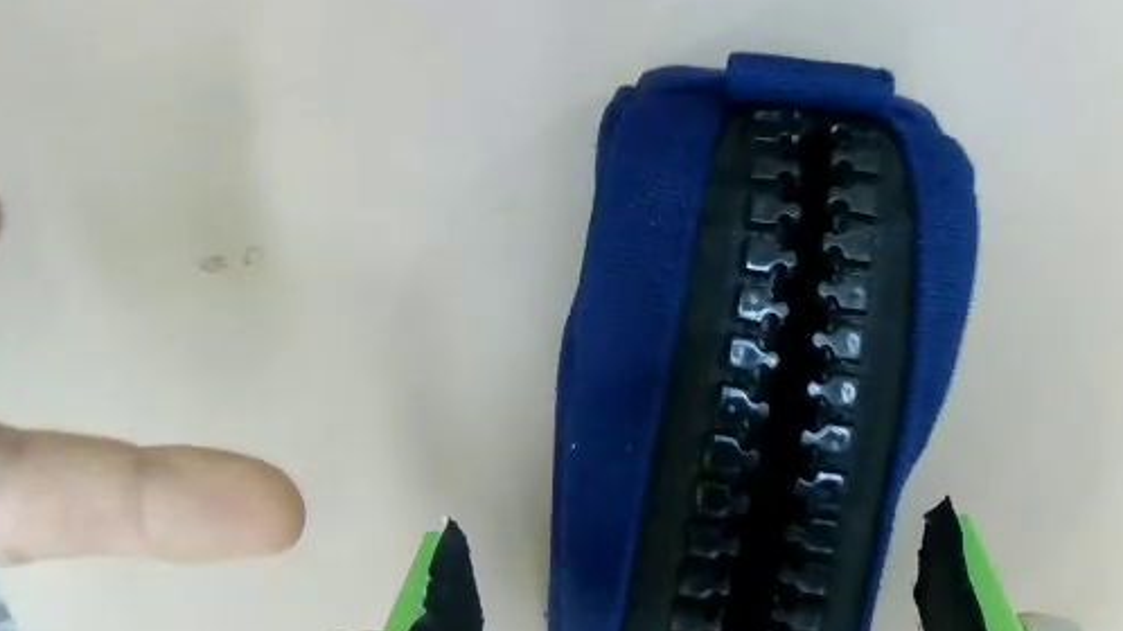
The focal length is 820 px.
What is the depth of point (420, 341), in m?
0.223
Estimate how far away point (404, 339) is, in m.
0.223
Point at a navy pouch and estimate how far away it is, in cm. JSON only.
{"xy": [770, 307], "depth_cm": 12.5}
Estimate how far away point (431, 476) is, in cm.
23.5
